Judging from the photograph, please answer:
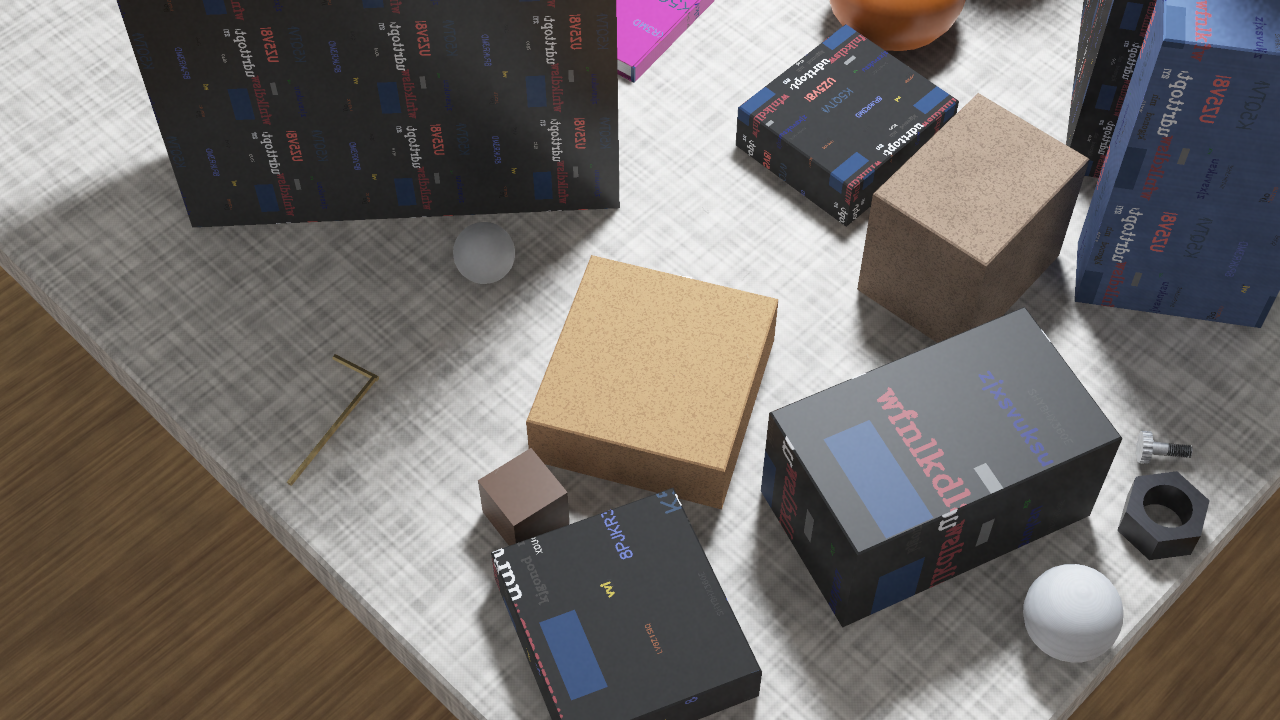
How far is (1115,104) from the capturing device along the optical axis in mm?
841

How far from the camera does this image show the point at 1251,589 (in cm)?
149.6

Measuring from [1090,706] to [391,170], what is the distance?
33.42 inches

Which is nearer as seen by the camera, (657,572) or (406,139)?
(657,572)

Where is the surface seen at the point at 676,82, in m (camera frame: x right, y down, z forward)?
(0.019, -0.143, 0.921)

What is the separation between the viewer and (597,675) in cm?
70.9

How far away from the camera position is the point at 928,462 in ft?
2.35

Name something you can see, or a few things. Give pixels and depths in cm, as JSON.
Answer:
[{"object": "box", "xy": [842, 122], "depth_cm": 86.7}]

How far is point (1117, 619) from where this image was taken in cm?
71.6

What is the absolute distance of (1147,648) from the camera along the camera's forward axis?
1.47 meters

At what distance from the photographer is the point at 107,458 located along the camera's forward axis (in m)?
1.57

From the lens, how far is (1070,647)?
2.344 ft

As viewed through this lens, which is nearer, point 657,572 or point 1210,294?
point 657,572

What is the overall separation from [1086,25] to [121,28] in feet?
1.65

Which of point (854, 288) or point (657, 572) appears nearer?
point (657, 572)

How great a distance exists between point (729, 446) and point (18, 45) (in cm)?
45.2

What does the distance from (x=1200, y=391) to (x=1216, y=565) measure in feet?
2.46

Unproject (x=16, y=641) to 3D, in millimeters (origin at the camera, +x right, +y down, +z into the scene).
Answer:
(-513, 232, 1470)
